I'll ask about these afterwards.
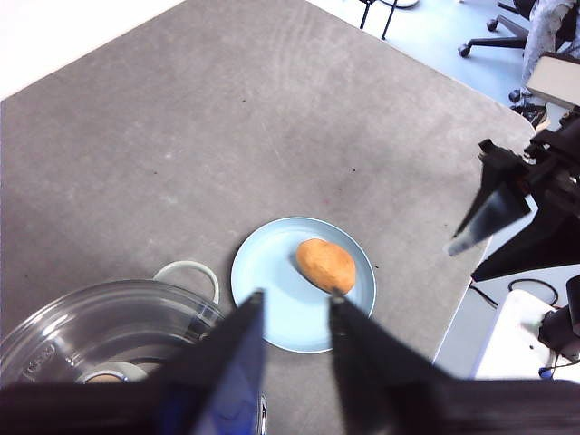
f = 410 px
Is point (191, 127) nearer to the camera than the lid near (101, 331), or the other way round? The lid near (101, 331)
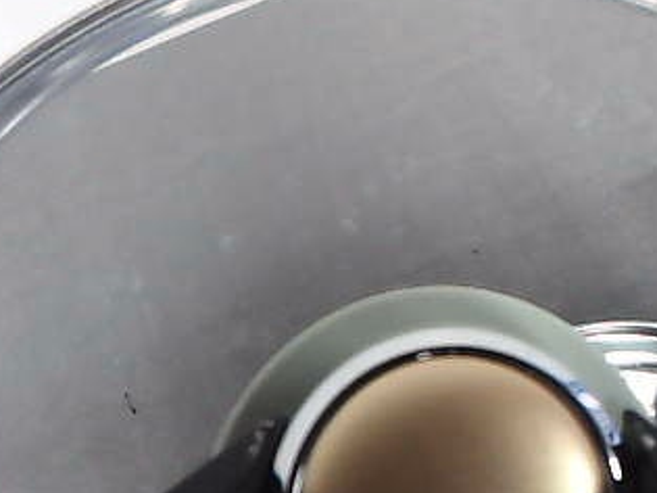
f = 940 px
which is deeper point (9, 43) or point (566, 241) Point (9, 43)
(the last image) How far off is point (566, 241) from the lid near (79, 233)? 11.9 inches
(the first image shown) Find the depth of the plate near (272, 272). 22.9 inches
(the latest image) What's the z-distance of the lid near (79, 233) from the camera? 24.3 inches
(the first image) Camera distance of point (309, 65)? 32.6 inches
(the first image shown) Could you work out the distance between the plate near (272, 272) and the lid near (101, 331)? 9.3 inches
